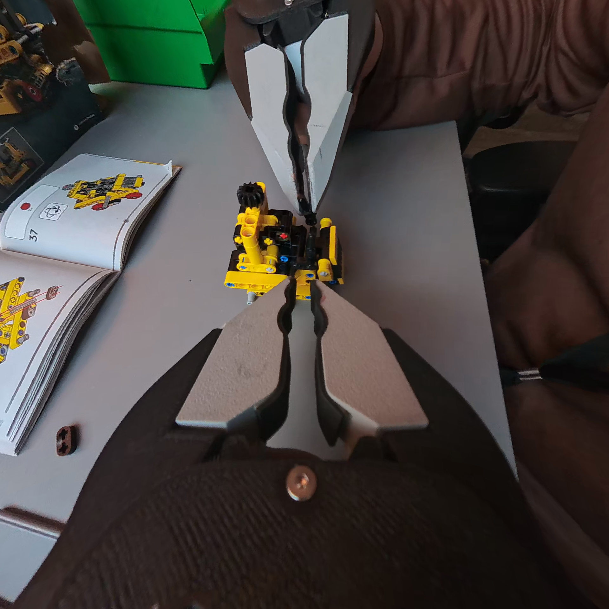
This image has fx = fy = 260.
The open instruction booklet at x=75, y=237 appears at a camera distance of 19.2cm.
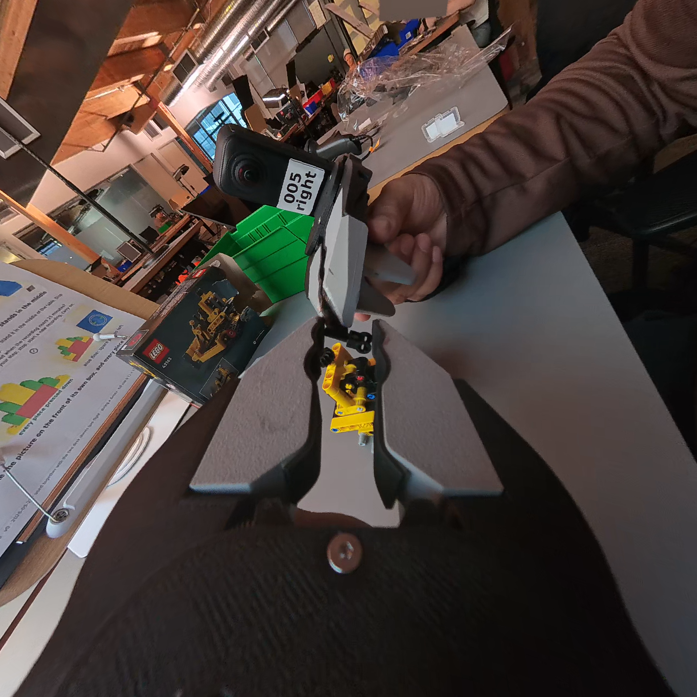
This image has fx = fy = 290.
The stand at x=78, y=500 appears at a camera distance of 26.8cm.
